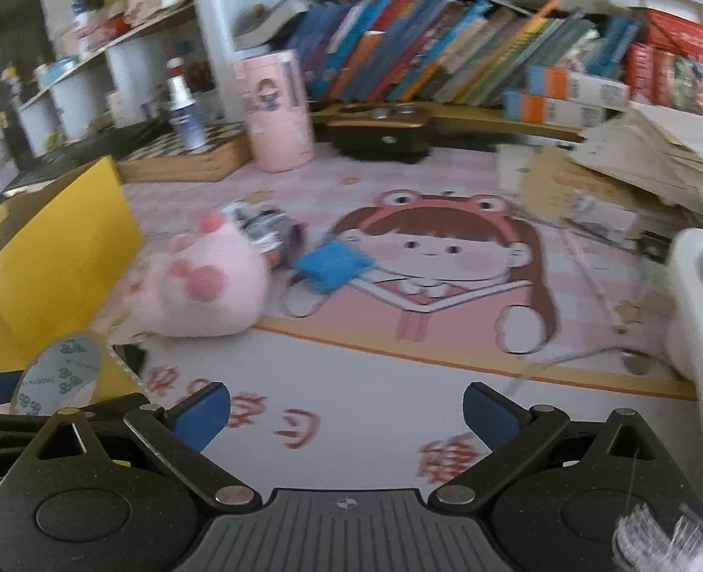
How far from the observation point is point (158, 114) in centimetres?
81.9

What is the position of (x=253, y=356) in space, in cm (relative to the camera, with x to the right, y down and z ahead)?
(-6.7, 4.8, 24.8)

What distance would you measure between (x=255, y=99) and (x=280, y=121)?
0.044 meters

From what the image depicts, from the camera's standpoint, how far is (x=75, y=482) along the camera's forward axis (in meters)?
0.048

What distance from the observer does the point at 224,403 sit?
0.387 ft

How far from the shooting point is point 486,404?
4.33 inches

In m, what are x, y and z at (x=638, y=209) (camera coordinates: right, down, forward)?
(0.309, -0.084, 0.311)

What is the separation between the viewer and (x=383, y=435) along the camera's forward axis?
192mm

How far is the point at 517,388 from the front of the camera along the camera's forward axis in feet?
0.658

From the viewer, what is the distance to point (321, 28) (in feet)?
1.705

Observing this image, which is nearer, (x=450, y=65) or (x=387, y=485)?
(x=387, y=485)

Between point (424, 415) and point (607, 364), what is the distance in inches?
5.01

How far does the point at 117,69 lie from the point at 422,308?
941mm

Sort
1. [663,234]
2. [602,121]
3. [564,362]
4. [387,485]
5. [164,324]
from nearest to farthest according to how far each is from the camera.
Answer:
[387,485]
[564,362]
[164,324]
[663,234]
[602,121]

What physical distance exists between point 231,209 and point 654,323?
0.355m

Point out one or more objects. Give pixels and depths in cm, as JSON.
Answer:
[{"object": "black case", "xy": [378, 133], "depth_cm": 44.6}, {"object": "plush", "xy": [197, 288], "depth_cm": 21.5}, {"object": "box", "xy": [56, 264], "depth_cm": 25.8}, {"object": "tape roll", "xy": [59, 374], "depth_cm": 17.8}]

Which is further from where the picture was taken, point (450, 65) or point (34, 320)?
point (450, 65)

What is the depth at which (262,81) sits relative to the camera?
1.341 ft
